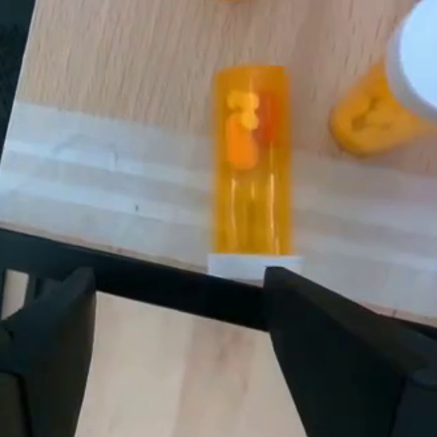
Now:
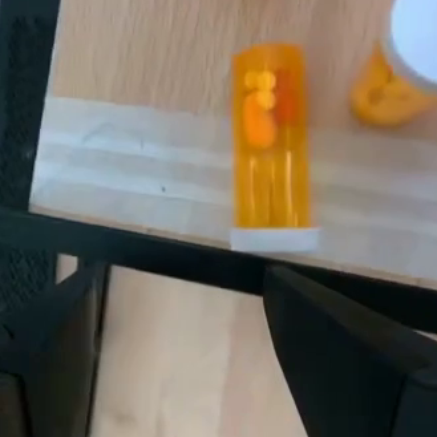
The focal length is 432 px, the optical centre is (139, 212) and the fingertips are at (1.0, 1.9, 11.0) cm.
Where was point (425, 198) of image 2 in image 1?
[401, 229]
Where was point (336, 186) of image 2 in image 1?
[316, 213]
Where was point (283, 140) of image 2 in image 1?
[266, 162]
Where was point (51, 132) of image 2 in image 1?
[18, 140]
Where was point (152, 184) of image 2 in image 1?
[125, 202]
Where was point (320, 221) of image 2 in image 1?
[300, 247]
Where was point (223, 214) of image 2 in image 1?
[201, 237]
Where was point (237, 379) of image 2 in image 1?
[190, 408]
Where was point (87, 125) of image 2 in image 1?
[57, 135]
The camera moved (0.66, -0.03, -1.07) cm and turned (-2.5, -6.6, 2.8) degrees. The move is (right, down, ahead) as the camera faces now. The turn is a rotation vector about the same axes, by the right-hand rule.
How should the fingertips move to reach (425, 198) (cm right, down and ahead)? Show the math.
In image 1: (401, 229)
Lens distortion: small
Without the rotation = (401, 229) rotated by (2.5, 6.6, -2.8) degrees = (475, 196)
Shift in x = 475 - 425 = 50 px
Pixels from centre = 475 - 139 = 336 px
Depth = (focal length * move right - pixels from centre * move ahead) / shift = (432 * 0.66 - 336 * (-1.07)) / 50 = (285.12 - (-359.52)) / 50 = 644.64 / 50 = 12.9 cm
Right of the camera = (x - centre x) * depth / focal length = (425 - 139) * 12.9 / 432 = 8.5 cm
Down from the camera = (y - centre y) * depth / focal length = (198 - 212) * 12.9 / 432 = -0.4 cm
From the fingertips = (right, down, depth) - fingertips = (8.5, -0.4, 12.9) - (1.0, 1.9, 11.0) = (7.5, -2.3, 1.9) cm
Is that point where the fingertips would close? no
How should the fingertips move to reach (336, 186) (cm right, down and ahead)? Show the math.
In image 1: (316, 213)
Lens distortion: small
Without the rotation = (316, 213) rotated by (2.5, 6.6, -2.8) degrees = (377, 183)
Shift in x = 377 - 336 = 41 px
Pixels from centre = 377 - 139 = 238 px
Depth = (focal length * move right - pixels from centre * move ahead) / shift = (432 * 0.66 - 238 * (-1.07)) / 41 = (285.12 - (-254.66)) / 41 = 539.78 / 41 = 13.2 cm
Right of the camera = (x - centre x) * depth / focal length = (336 - 139) * 13.2 / 432 = 6.0 cm
Down from the camera = (y - centre y) * depth / focal length = (186 - 212) * 13.2 / 432 = -0.8 cm
From the fingertips = (right, down, depth) - fingertips = (6.0, -0.8, 13.2) - (1.0, 1.9, 11.0) = (5.0, -2.7, 2.2) cm
Is that point where the fingertips would close? no
